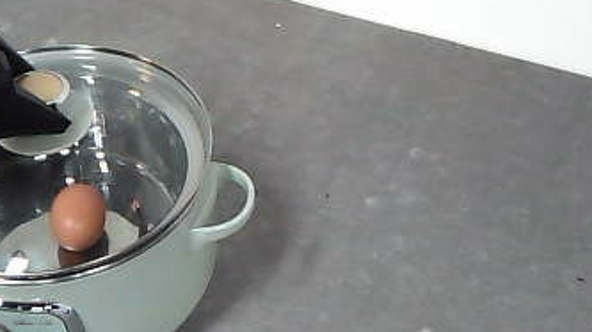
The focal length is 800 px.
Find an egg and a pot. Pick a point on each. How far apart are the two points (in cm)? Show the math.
Egg: at (79, 212), depth ≈ 60.2 cm
Pot: at (54, 313), depth ≈ 51.3 cm
Offset in the image plane ≈ 6.4 cm
Depth offset = 60.2 - 51.3 = 8.9 cm
Total distance = sqrt(offset in the image plane^2 + depth offset^2) = sqrt(6.4^2 + 8.9^2) = 11.0 cm
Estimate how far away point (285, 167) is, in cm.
75.1
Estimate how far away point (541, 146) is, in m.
0.768
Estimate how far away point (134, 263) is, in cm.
52.0
